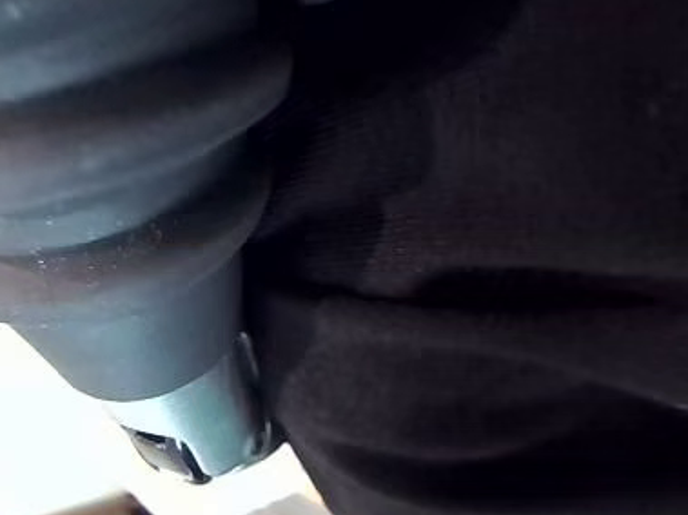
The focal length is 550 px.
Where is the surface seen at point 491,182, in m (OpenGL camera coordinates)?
(0.015, 0.008, -0.061)

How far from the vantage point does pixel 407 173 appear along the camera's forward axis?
0.06m

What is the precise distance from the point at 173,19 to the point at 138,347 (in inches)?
1.34

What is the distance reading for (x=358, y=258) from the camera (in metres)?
0.07

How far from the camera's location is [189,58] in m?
0.05

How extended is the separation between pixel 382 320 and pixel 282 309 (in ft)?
0.04

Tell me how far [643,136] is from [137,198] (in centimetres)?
5.1

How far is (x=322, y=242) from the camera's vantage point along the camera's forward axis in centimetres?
6.8

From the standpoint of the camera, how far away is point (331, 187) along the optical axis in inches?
2.56

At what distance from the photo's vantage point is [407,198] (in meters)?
0.06

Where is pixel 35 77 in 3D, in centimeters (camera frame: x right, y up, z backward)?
(-2.6, 1.5, -4.5)

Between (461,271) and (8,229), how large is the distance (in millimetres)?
48

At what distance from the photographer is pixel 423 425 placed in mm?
78

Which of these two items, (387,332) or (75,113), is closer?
(75,113)

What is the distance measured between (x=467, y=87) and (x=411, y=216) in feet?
0.05

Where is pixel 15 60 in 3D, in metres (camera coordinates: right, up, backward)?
(-0.027, 0.016, -0.044)

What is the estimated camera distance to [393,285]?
0.220 feet

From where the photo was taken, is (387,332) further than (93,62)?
Yes

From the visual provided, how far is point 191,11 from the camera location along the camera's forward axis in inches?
1.93

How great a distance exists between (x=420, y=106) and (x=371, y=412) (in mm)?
42
